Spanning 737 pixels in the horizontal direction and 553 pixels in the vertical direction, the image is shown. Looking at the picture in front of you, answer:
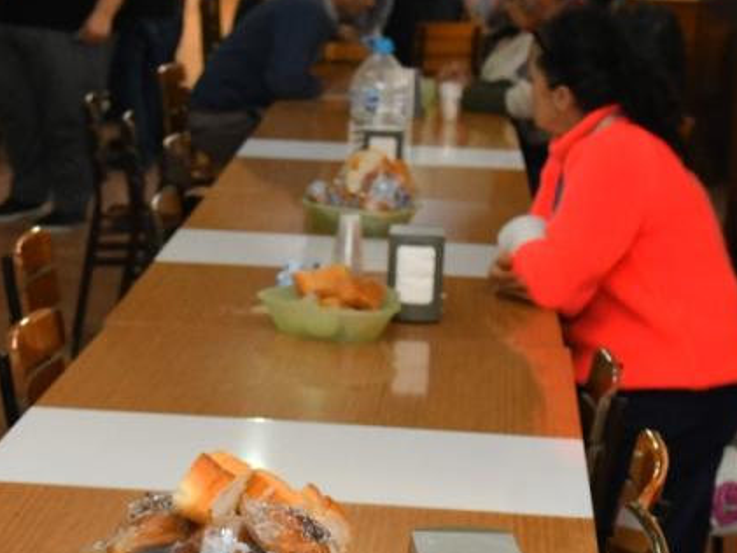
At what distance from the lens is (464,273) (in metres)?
4.18

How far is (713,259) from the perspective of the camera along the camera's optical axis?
12.7 ft

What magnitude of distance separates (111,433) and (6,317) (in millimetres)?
4152

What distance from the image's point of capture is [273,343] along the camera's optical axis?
3441 millimetres

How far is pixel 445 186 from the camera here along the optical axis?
5.45 meters

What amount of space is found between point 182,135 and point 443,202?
115 centimetres

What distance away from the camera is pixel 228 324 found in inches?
141

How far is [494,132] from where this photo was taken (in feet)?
21.7

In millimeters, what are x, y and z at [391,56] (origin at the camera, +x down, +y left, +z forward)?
(-731, -73, 6531)

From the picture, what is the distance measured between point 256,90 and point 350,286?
416cm

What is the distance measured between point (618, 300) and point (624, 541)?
1507 mm

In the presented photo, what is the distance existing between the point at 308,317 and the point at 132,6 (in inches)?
226

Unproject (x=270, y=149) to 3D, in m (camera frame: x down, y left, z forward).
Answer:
(-0.39, 0.31, 6.03)

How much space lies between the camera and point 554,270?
12.3 ft

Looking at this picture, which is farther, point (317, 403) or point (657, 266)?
point (657, 266)

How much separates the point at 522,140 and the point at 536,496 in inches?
187

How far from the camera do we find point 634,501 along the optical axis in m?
2.45

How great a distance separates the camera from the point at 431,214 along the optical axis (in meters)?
4.94

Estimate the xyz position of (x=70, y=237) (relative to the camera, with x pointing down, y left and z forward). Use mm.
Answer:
(-173, 1309, 8471)
